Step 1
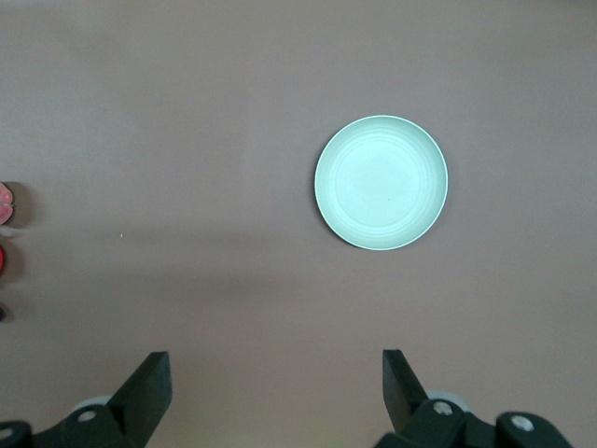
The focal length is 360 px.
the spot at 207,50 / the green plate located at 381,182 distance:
14.3 inches
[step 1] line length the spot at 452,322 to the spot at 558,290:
7.7 inches
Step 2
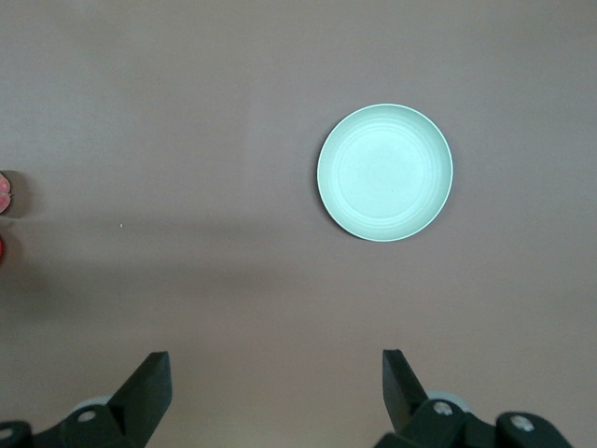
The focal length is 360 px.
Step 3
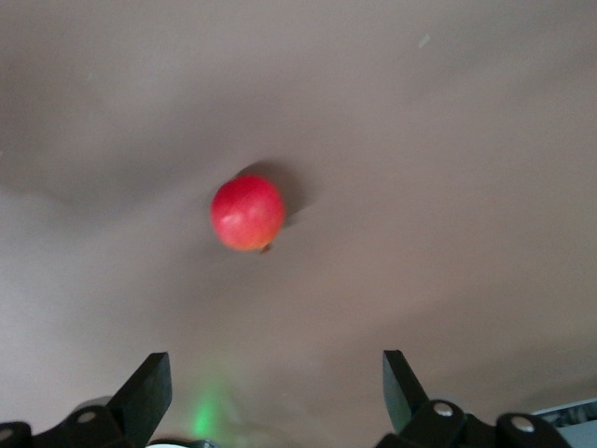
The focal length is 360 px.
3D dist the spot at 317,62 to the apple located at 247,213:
6.2 inches
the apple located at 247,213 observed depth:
14.0 inches
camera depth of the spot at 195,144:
15.0 inches
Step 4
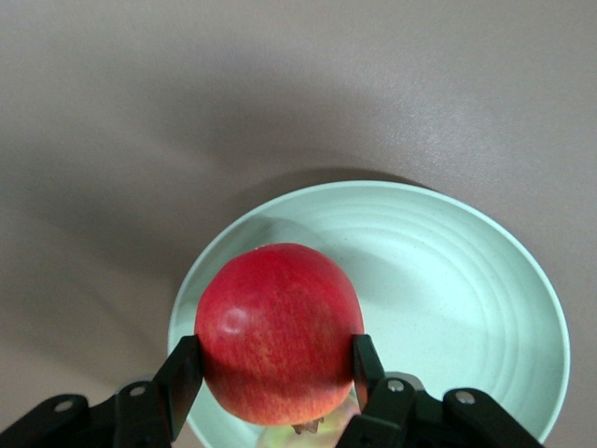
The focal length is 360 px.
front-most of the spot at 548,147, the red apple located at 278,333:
the red apple located at 278,333
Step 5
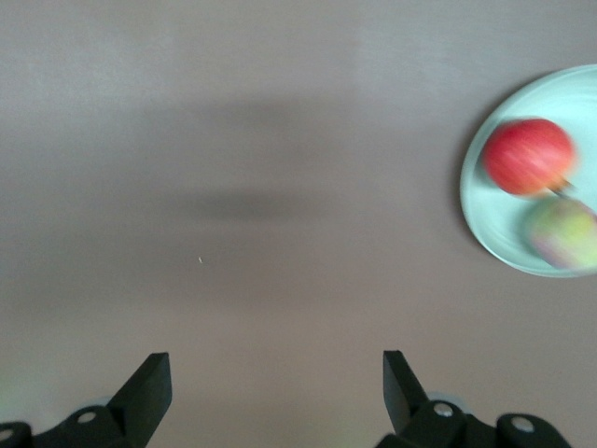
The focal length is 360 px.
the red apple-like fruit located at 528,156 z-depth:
13.3 inches
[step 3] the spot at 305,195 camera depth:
16.3 inches
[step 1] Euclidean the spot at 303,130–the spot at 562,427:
28.6 inches
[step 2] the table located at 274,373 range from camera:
25.8 inches
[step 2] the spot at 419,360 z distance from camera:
25.7 inches
